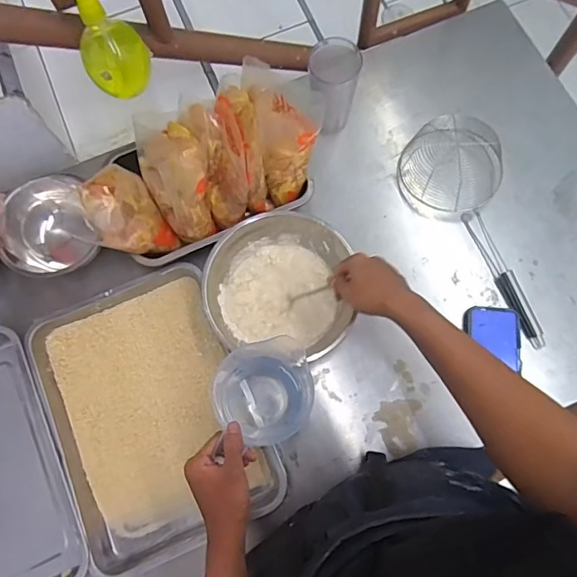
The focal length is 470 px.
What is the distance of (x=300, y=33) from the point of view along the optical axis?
1157mm

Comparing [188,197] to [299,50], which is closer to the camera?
[188,197]

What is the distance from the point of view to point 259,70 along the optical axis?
719 mm

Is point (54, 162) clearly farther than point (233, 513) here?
Yes

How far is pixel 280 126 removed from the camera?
2.385 ft

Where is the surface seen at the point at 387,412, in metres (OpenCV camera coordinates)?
(0.151, 0.189, 0.724)

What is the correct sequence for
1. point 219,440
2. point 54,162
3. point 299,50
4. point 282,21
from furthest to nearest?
point 282,21, point 299,50, point 54,162, point 219,440

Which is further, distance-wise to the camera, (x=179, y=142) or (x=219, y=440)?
(x=179, y=142)

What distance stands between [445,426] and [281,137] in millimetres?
501

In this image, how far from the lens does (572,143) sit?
0.815 metres

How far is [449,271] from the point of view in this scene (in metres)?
0.781

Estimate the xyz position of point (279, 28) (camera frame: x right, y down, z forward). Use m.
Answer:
(-0.022, -0.628, 1.150)

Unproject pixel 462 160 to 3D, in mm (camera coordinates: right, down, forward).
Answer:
(284, -208, 774)

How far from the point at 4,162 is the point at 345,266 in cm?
54.7

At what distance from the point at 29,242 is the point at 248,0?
0.772 m

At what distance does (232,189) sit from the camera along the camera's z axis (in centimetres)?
71.3

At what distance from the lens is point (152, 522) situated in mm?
693

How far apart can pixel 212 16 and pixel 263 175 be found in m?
0.617

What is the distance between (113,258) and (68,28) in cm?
34.5

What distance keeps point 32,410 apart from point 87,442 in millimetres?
97

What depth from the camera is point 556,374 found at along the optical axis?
2.391 feet

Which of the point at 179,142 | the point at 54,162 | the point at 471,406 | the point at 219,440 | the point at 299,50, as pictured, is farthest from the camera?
the point at 299,50

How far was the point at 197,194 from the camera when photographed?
0.698m
